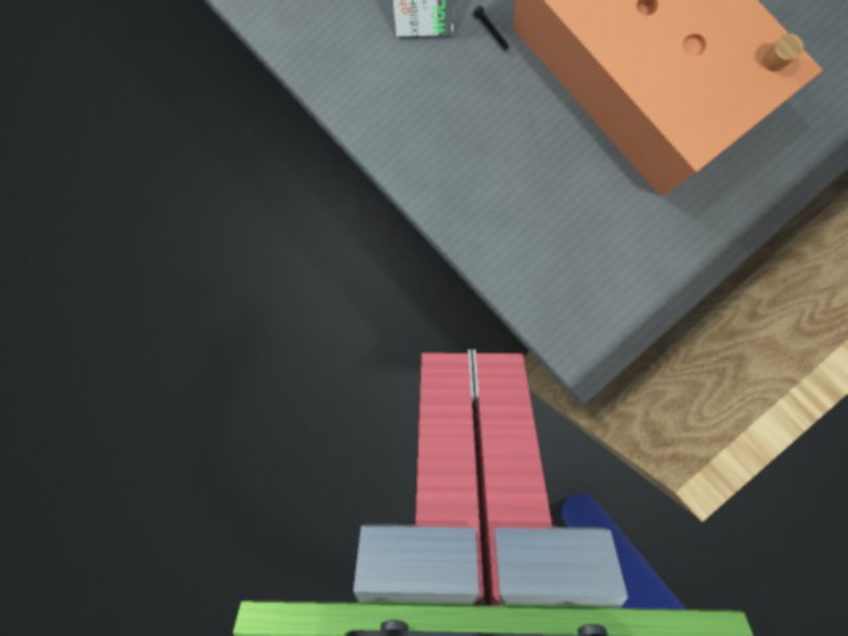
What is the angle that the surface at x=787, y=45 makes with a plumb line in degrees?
90
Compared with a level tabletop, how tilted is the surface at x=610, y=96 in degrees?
90
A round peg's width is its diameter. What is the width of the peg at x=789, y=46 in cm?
2
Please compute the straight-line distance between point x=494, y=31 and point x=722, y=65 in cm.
18
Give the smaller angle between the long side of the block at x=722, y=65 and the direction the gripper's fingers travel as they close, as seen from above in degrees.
51
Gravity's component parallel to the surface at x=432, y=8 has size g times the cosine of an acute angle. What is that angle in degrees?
32
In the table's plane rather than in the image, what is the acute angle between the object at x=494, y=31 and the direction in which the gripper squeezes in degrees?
54
